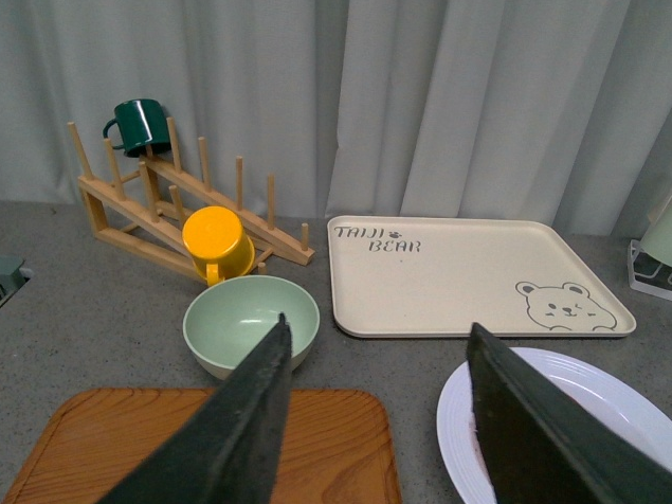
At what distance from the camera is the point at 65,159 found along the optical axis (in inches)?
27.61

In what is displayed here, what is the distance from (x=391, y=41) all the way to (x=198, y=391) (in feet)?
1.639

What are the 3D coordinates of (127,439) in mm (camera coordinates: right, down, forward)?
(-180, 162, 359)

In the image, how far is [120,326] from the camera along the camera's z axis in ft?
1.607

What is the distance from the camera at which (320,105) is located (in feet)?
2.109

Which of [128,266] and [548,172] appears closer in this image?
[128,266]

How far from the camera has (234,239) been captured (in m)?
0.482

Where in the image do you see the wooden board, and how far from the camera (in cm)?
(336, 454), 36.0 cm

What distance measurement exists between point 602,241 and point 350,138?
486 mm

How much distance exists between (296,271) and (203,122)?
0.916ft

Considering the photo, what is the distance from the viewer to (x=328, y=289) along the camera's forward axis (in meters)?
0.574

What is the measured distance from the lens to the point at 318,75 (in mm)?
619

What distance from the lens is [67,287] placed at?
544 mm

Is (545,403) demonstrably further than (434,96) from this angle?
No

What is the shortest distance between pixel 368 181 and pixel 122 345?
43.1 centimetres

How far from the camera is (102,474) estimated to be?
33.3 cm

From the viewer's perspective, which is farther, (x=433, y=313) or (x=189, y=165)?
(x=189, y=165)

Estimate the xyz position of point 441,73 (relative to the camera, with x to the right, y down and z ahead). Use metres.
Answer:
(0.146, -0.246, 0.584)
